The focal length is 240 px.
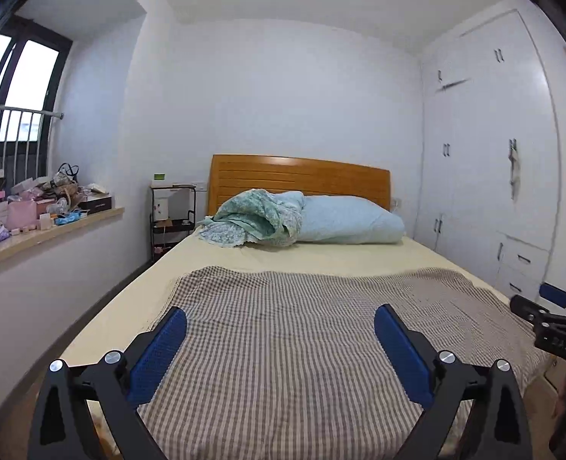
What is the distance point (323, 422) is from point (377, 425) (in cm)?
10.1

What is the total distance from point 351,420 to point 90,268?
1.522m

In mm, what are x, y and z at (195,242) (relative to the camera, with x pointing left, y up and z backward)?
(501, -71, -1286)

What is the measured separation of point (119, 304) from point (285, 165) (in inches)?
69.27

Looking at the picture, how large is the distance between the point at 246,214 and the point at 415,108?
2.216 metres

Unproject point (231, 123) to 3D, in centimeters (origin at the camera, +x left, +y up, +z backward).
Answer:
(46.2, 98.2, -196.5)

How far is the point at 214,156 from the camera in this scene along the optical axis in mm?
1994

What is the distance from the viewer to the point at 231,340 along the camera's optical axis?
508 mm

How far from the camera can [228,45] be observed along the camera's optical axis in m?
1.776

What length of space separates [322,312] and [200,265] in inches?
22.54

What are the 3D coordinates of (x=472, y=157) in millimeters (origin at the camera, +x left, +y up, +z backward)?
(-1557, 620, -1404)

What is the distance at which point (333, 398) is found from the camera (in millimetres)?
344

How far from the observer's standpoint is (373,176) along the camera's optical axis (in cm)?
211.9

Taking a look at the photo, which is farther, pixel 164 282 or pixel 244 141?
pixel 244 141

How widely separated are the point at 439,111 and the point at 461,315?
6.865ft

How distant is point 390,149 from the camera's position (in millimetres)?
2127

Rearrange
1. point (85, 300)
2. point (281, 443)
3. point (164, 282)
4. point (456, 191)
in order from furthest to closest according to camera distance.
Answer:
point (456, 191) > point (85, 300) > point (164, 282) > point (281, 443)

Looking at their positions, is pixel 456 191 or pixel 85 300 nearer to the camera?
pixel 85 300

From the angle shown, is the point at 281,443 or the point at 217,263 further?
the point at 217,263

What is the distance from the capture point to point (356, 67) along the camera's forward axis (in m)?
1.919

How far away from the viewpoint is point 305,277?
3.088 feet

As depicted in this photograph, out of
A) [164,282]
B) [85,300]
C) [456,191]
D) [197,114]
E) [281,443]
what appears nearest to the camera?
[281,443]

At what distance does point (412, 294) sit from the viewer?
0.829m
